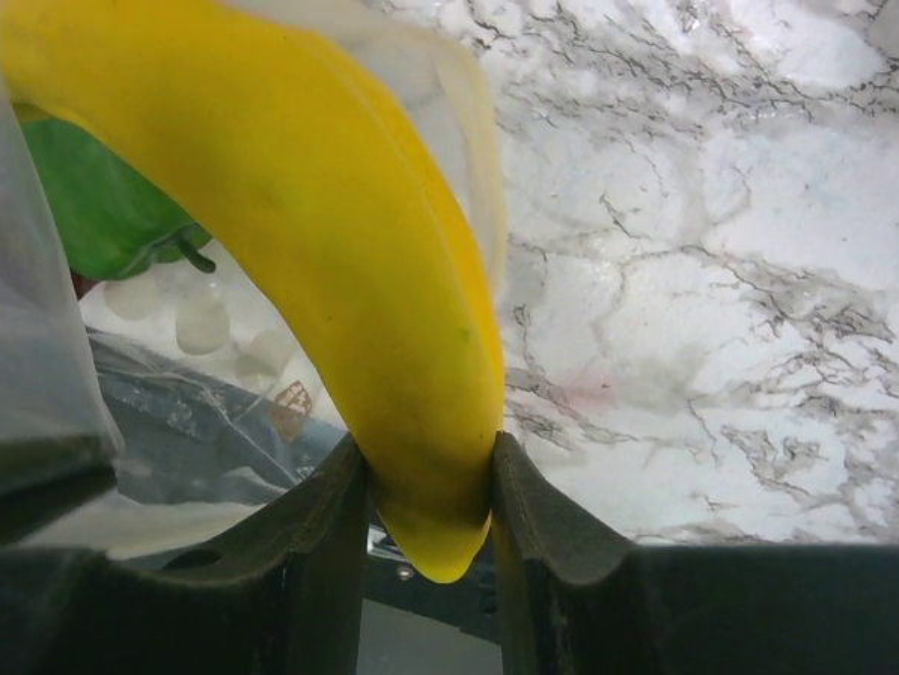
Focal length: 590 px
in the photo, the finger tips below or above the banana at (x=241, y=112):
Below
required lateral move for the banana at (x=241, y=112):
Left
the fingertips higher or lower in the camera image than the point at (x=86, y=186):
Lower
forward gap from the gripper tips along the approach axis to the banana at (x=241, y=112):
6 mm
